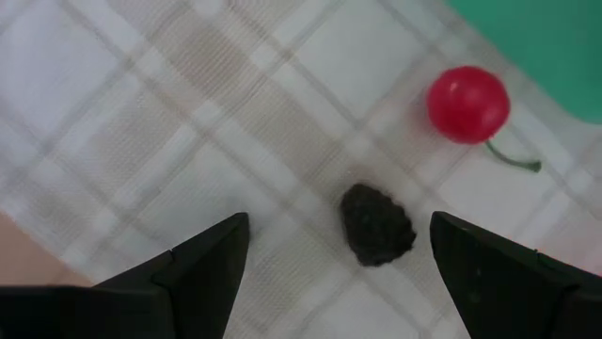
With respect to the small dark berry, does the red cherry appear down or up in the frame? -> up
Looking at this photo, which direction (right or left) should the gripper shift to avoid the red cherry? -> left
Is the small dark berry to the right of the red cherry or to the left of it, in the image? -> left
